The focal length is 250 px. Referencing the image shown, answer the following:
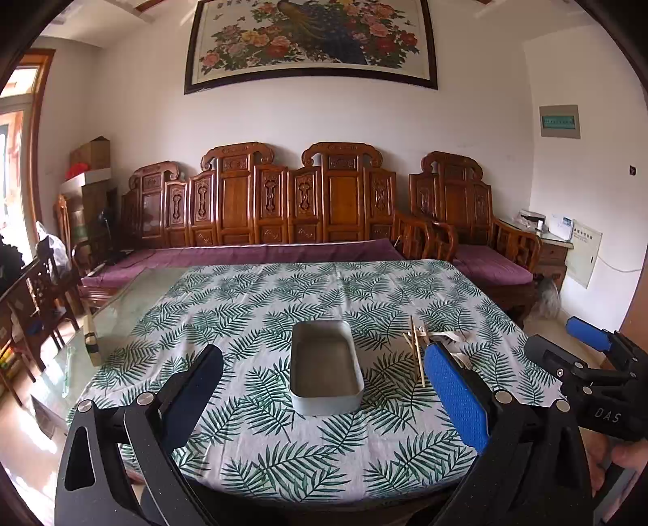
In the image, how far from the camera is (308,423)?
361mm

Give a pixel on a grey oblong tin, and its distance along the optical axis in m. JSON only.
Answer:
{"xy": [326, 366], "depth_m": 0.487}

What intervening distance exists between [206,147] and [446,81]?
182.2cm

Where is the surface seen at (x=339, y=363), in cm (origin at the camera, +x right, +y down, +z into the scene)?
(3.4, 18.1, 49.4)

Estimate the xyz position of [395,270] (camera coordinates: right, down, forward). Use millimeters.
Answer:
(271, -17, 913)

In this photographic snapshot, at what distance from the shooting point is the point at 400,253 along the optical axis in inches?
55.28

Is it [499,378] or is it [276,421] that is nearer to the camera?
[276,421]

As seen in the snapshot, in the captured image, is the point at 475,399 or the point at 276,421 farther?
the point at 276,421

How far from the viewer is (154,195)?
1.495m

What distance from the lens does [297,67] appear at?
1231 mm

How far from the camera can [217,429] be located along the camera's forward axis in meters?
0.332

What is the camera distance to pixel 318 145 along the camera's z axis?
1451 mm

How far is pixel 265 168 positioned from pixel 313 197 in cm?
37.4

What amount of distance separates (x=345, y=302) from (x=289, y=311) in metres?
0.164

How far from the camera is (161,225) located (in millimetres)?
1539

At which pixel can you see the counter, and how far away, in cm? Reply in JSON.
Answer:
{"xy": [283, 465], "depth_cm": 28.6}

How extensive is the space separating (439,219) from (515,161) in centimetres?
101.1

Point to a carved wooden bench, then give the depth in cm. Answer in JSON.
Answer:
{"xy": [283, 202], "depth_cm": 154.1}

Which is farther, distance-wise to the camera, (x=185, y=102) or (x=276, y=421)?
(x=185, y=102)

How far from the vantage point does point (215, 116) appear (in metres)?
1.358
